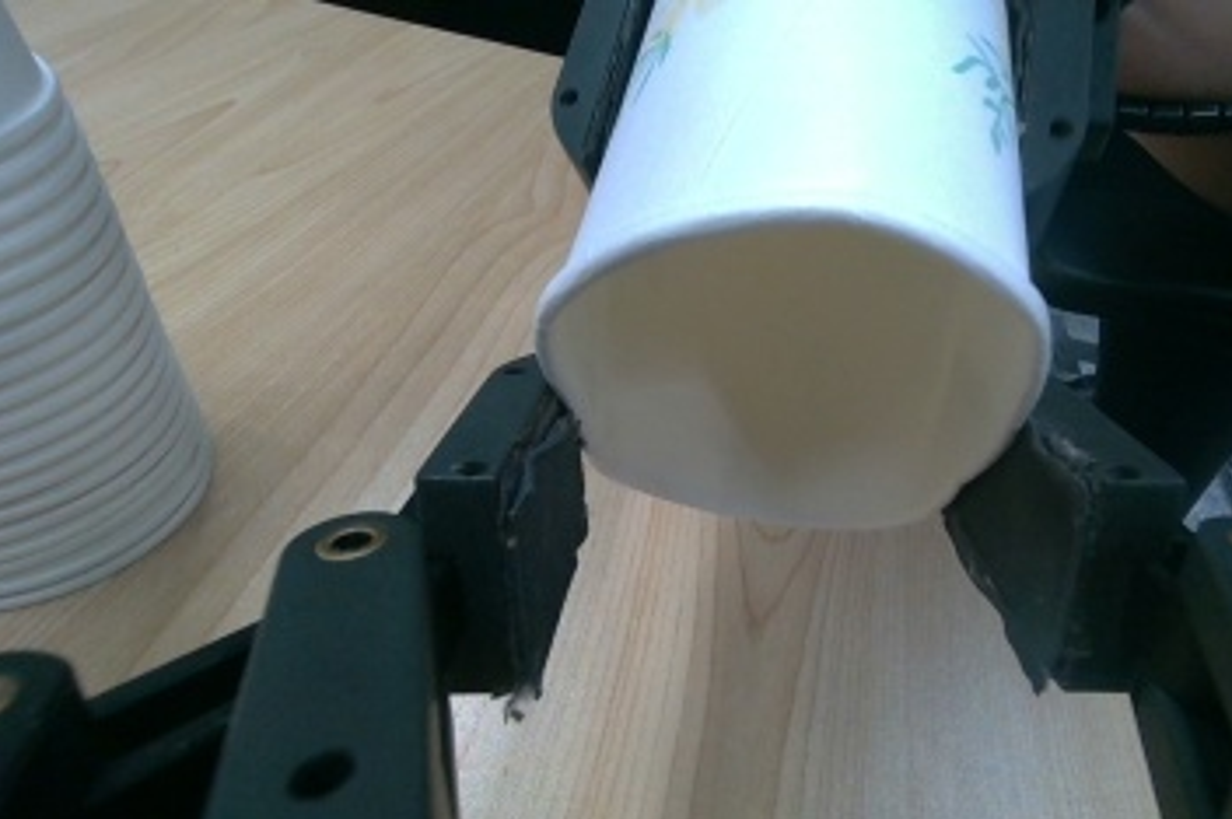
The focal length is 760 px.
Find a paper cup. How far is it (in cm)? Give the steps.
Location: (792, 313)
Opposite edges: (568, 264), (1027, 264)
Apparent span = 1027 - 568 = 459 px
Real span: about 4.5 cm
Distance from the camera = focal length * real span / apparent span = 760 * 4.5 / 459 = 7.5 cm
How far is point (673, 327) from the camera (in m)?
0.081
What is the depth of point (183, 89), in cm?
35.3
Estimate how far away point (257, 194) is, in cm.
30.1
